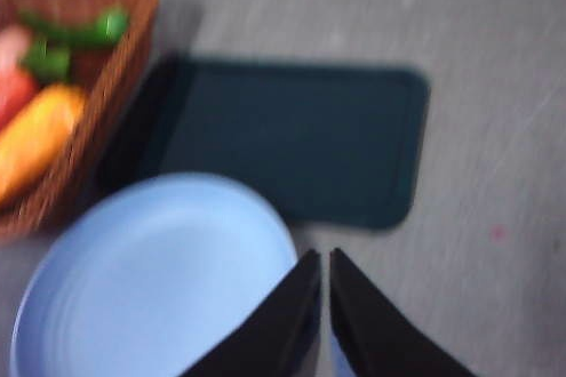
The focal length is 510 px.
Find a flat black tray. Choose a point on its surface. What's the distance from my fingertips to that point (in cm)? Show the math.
Where the fingertips would meet: pixel (326, 263), depth ≈ 12.3 cm
Flat black tray: pixel (292, 142), depth ≈ 42.9 cm
Forward = object depth - fingertip depth = 42.9 - 12.3 = 30.6 cm
Right of the fingertips ≈ -2.6 cm
Down from the fingertips ≈ -2.8 cm
Total distance = √(forward² + right² + down²) = √(30.6² + (-2.6)² + (-2.8)²) = 30.8 cm
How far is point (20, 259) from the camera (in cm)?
41.1
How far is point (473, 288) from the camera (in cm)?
34.1
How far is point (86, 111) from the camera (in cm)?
40.3
